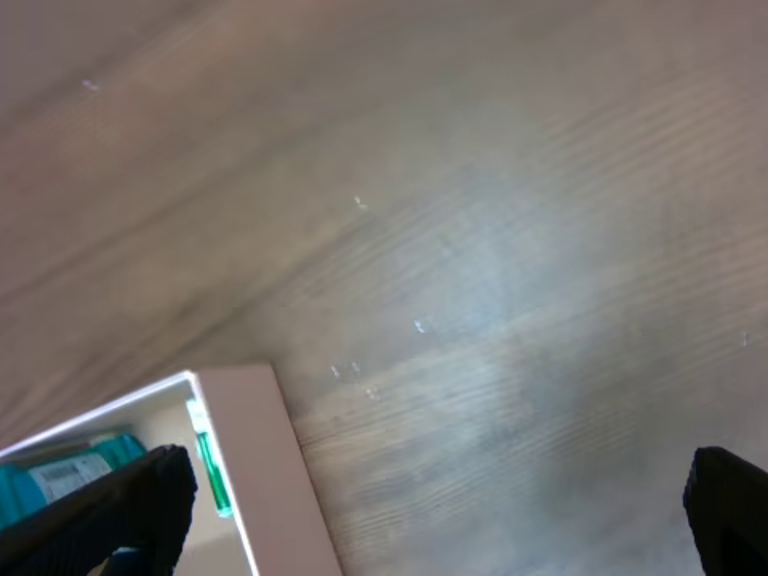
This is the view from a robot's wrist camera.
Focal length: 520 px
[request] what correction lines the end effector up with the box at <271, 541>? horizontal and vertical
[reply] 10.1 cm left / 20.7 cm down.
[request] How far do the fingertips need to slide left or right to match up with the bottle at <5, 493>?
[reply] 26.3 cm left.
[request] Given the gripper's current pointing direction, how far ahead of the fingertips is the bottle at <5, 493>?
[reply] 16.1 cm.
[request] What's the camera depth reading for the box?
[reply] 32.2 cm.
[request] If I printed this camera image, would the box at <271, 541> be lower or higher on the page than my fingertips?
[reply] Lower.
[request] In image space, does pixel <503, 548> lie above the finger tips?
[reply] No.
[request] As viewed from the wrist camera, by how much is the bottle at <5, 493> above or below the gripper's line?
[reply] 17.6 cm down.
